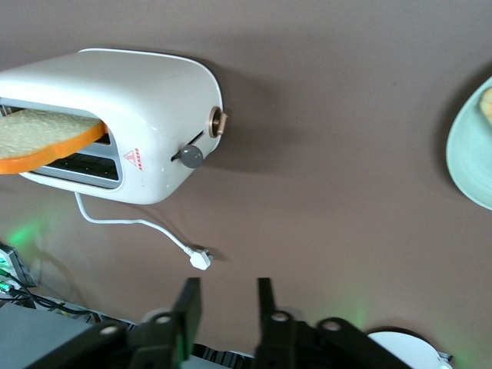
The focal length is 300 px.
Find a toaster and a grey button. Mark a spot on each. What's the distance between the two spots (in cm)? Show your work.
Toaster: pixel (146, 100), depth: about 26.9 cm
Grey button: pixel (191, 156), depth: about 28.8 cm
Offset in the image plane: about 6.2 cm
Depth offset = 28.8 - 26.9 = 1.9 cm
Total distance = sqrt(offset in the image plane^2 + depth offset^2) = sqrt(6.2^2 + 1.9^2) = 6.5 cm
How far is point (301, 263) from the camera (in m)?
0.515
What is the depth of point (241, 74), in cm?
37.3
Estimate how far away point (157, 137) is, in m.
0.271
